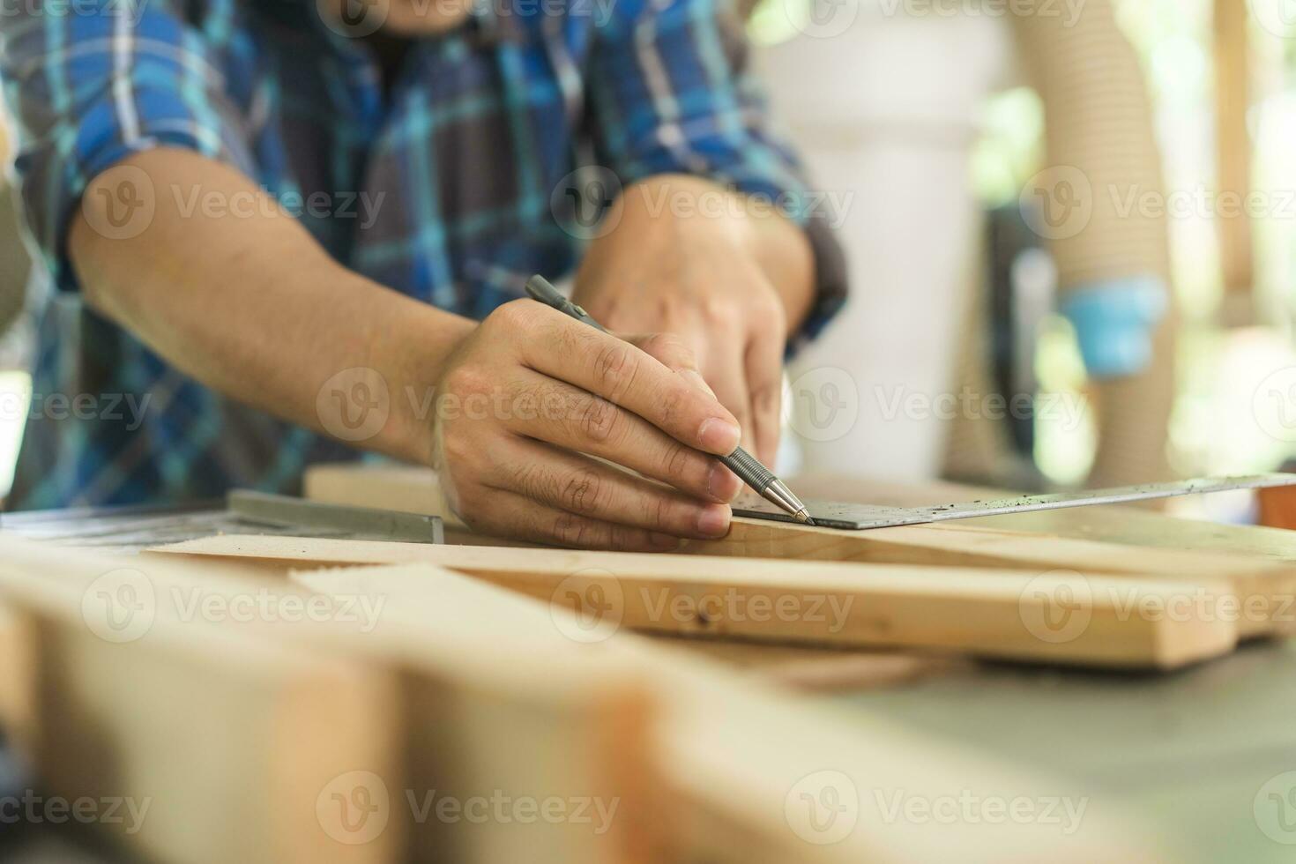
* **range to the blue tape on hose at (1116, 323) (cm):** 125.6
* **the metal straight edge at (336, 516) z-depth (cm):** 66.6
